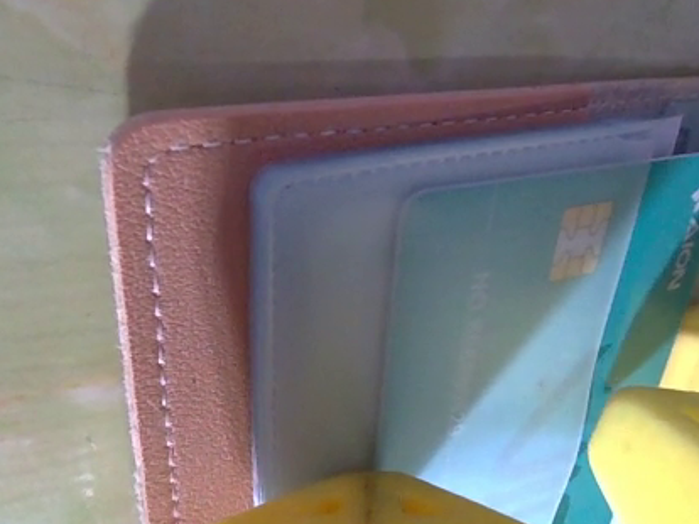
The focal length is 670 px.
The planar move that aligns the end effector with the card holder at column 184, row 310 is 2.0 cm left and 3.3 cm up.
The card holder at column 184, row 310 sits 7.1 cm from the camera.
